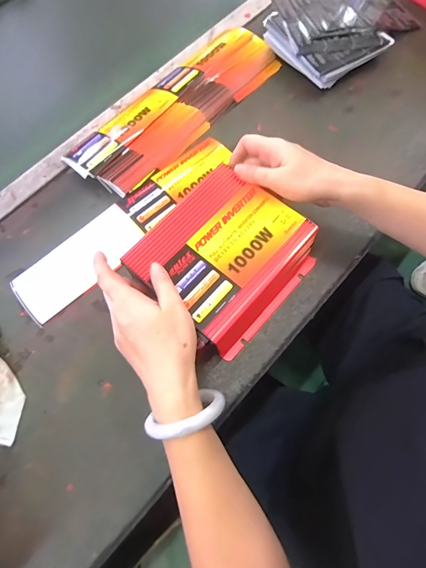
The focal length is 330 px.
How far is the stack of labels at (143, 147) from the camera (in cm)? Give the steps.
Endpoints: (89, 174), (208, 90)
Real span ≈ 21.0 cm
Span in the image = √((208 − 89)² + (174 − 90)²) = 146 px
Depth = focal length × real span / span in the image = 330 × 21.0 / 146 = 47.5 cm
